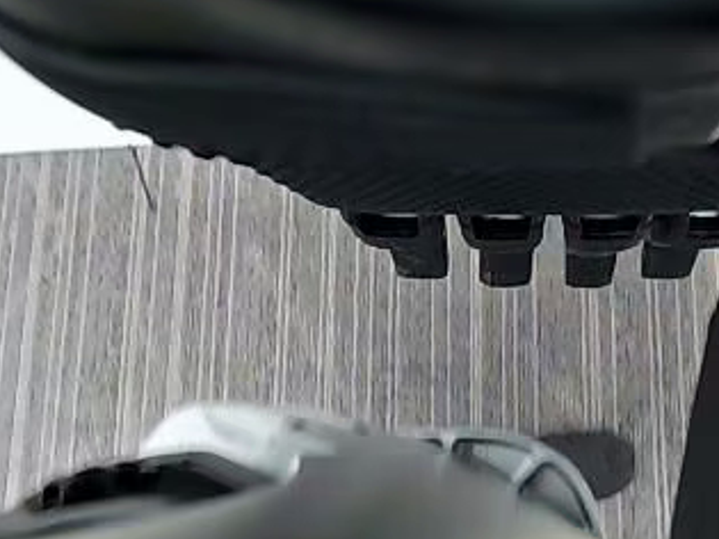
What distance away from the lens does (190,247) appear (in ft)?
2.441

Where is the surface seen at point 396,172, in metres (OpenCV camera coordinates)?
(0.004, -0.010, 0.076)

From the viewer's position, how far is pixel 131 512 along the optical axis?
0.117m

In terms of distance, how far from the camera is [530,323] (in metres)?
0.616

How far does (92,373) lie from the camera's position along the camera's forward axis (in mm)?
731

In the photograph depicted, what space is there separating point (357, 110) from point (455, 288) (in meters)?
0.591

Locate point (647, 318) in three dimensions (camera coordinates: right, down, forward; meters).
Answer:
(0.258, 0.040, 0.585)

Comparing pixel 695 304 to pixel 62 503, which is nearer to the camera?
pixel 62 503

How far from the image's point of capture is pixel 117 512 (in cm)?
11.7

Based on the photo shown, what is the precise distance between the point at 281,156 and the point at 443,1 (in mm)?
28

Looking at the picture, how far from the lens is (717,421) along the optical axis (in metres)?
0.057

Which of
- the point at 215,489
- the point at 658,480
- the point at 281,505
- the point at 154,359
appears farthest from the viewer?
the point at 154,359

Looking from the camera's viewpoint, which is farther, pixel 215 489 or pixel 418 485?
pixel 215 489

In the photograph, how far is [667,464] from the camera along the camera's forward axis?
54.2 centimetres

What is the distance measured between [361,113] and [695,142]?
29mm

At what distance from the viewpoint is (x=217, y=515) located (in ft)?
0.283

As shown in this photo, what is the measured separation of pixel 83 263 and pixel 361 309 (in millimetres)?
289

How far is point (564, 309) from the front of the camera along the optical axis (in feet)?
2.001

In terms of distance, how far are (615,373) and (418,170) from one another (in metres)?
0.560

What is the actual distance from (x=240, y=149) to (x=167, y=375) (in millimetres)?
662

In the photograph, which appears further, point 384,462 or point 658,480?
point 658,480

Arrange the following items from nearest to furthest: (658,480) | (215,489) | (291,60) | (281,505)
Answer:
1. (291,60)
2. (281,505)
3. (215,489)
4. (658,480)

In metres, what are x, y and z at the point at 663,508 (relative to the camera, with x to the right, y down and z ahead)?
(0.258, 0.205, 0.532)
